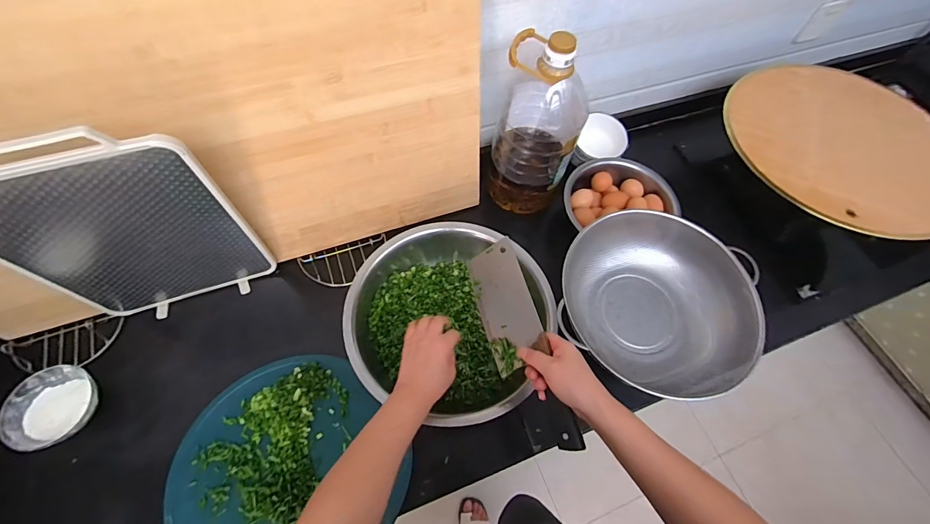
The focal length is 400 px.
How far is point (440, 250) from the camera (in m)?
0.642
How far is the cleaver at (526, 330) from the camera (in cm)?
53.4
